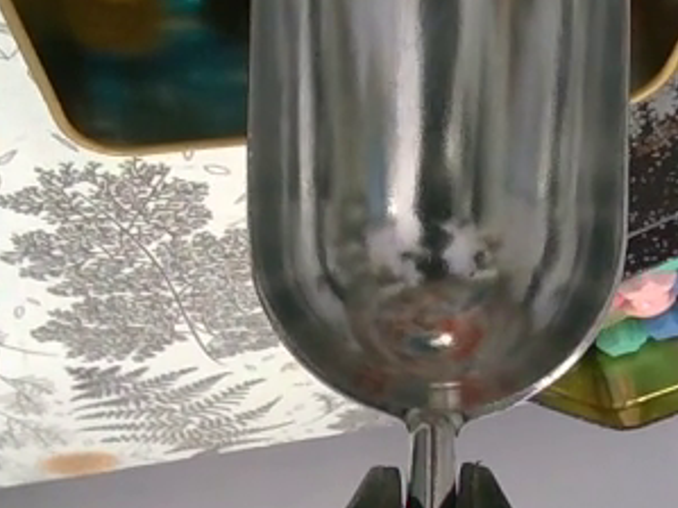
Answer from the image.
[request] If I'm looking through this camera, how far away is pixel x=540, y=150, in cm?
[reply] 11.4
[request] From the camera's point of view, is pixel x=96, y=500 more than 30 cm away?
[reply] Yes
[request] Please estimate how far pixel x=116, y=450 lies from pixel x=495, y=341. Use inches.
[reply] 16.1
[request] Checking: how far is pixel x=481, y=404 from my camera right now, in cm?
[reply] 11.9
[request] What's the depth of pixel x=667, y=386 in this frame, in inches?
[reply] 15.6
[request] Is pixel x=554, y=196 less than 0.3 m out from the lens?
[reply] Yes
